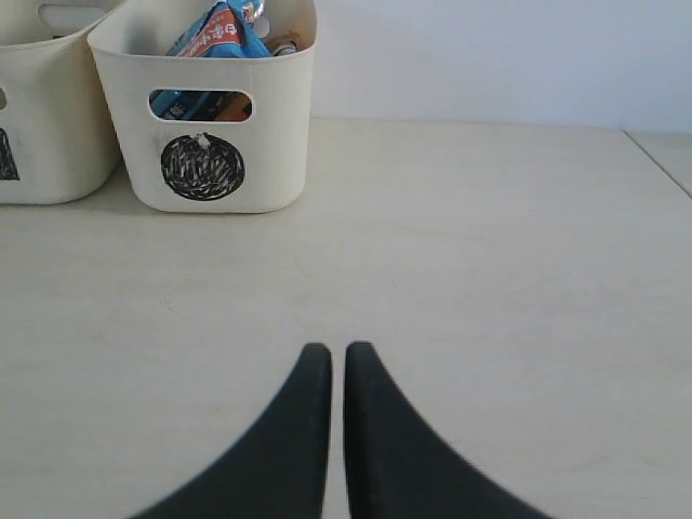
Report the point-to-point distance between the spot at pixel [45, 412] and the spot at pixel [514, 420].
(1) 0.056 m (2) 0.122 m (3) 0.267 m (4) 0.585 m
3
Could you figure out which of the spot at pixel [129, 69] and the spot at pixel [50, 424] is farther away?
(1) the spot at pixel [50, 424] (2) the spot at pixel [129, 69]
2
Distance between the spot at pixel [266, 333] and the spot at pixel [50, 424] please
(1) 0.132 m (2) 0.071 m
1
Camera-wise, the spot at pixel [45, 412] or the spot at pixel [463, 330], which is closer?
(1) the spot at pixel [45, 412] (2) the spot at pixel [463, 330]
1
i need the depth for the spot at pixel [514, 420]
(1) 0.159 m (2) 0.312 m (3) 0.081 m
2
